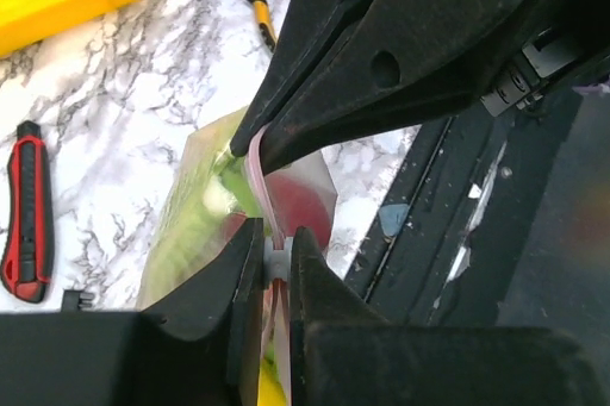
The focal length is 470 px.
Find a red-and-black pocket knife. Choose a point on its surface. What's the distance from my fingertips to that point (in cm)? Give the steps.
Where the fingertips would meet: at (276, 238), depth: about 14.9 cm
Red-and-black pocket knife: at (29, 251), depth: about 39.2 cm
Forward = object depth - fingertip depth = 39.2 - 14.9 = 24.3 cm
Right of the fingertips: about -22.0 cm
Down from the fingertips: about 4.2 cm
Distance = sqrt(forward^2 + right^2 + down^2) = sqrt(24.3^2 + (-22.0)^2 + 4.2^2) = 33.0 cm
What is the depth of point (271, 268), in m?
0.103
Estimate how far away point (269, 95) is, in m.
0.137
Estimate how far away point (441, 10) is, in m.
0.077
